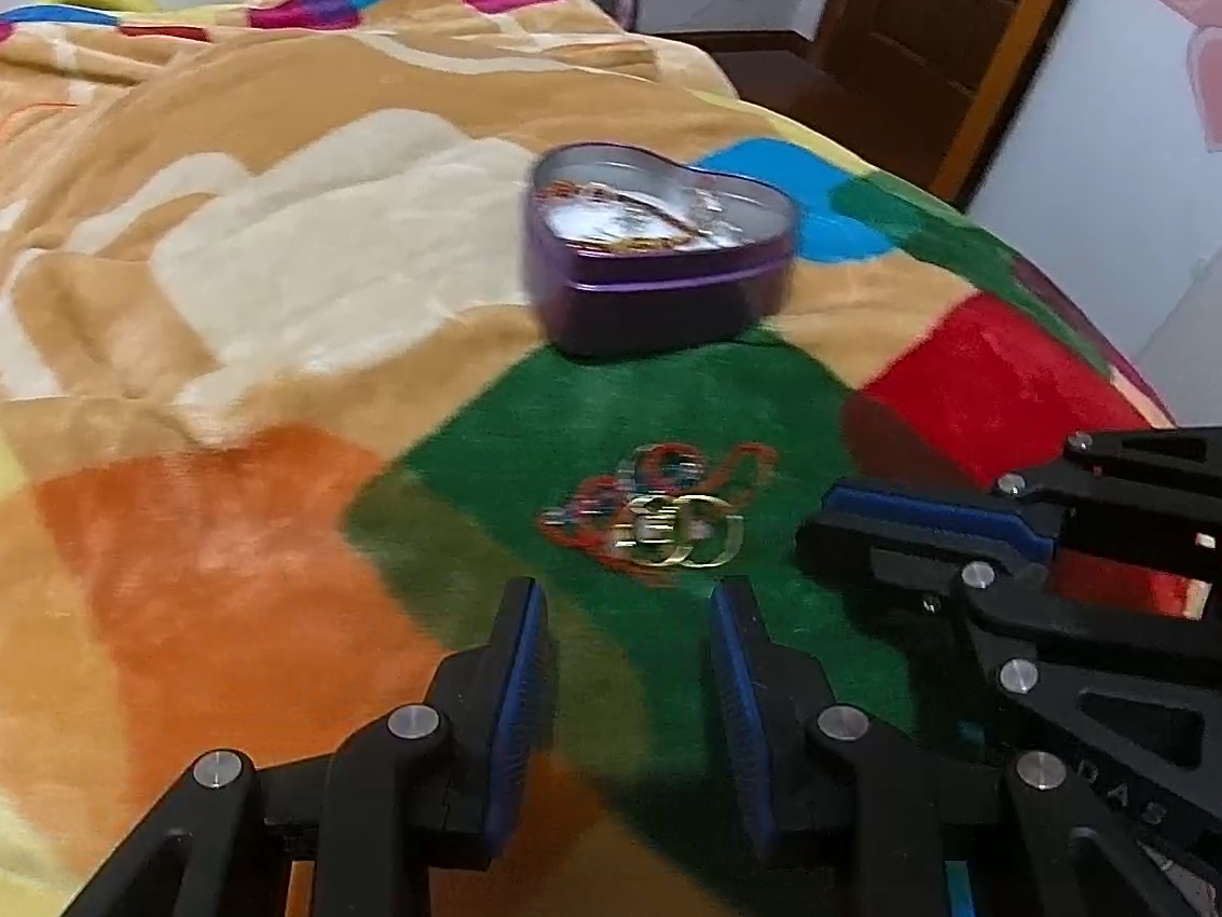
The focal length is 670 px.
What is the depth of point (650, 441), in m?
0.188
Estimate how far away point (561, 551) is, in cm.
16.1
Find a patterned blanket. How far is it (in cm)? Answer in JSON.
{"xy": [213, 424], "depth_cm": 16.2}
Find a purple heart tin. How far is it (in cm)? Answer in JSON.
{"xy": [644, 254], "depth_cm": 18.7}
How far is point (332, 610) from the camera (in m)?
0.122
